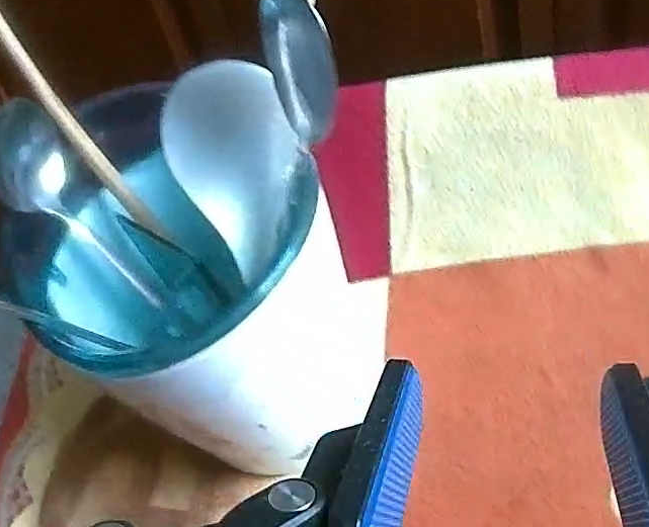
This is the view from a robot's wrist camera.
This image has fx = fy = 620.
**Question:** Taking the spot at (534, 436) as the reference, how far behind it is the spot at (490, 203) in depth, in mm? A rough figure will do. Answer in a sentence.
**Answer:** That's about 69 millimeters.

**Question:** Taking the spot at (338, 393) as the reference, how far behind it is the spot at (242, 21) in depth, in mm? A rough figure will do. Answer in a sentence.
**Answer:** That's about 490 millimeters.

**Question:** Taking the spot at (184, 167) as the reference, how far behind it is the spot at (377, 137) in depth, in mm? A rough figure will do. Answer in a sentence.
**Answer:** That's about 120 millimeters.

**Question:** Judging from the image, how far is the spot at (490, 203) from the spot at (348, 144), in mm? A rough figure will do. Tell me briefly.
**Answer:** Around 85 millimeters.

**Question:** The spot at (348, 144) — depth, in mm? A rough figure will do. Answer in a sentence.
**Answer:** Its depth is about 341 millimeters.

